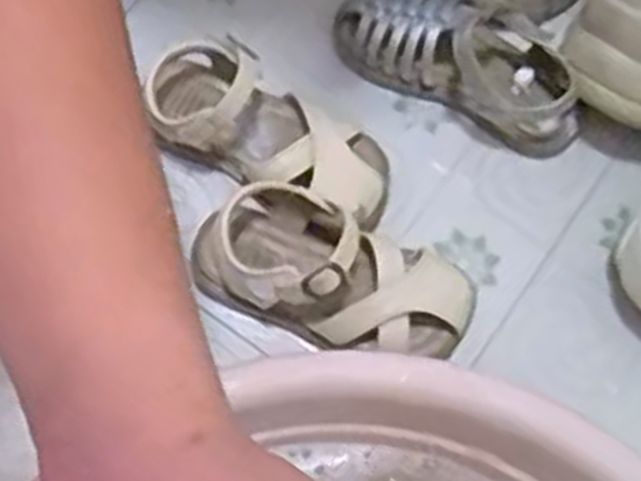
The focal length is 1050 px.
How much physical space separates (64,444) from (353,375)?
178 mm

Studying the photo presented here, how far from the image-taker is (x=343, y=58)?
667mm

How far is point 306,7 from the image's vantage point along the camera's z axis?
68.9 centimetres

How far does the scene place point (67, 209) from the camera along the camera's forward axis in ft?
0.926

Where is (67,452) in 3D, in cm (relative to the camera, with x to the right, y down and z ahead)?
(-6.8, 5.7, 27.9)

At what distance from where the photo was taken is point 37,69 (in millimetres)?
285

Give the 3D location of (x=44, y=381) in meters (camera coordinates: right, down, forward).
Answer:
(-0.075, 0.039, 0.281)

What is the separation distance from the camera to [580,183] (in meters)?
0.652

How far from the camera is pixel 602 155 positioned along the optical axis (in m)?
0.656

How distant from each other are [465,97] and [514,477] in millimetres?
262

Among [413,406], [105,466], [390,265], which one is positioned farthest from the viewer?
[390,265]

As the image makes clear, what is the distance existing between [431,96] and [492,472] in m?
0.262

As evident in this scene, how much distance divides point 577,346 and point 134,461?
398mm

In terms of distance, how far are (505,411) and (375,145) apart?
23.0cm

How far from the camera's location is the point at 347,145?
0.612 metres

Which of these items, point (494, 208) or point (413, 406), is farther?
point (494, 208)

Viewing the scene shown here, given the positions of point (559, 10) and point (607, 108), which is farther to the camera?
point (559, 10)

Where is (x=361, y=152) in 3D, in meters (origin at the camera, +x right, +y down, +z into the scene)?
(0.024, -0.051, 0.617)

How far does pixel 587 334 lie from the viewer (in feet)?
2.032

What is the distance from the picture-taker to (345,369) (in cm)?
43.7

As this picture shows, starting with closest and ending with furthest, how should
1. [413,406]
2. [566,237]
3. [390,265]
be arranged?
[413,406]
[390,265]
[566,237]

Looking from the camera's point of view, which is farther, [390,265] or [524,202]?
[524,202]

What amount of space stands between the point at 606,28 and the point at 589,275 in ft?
0.468
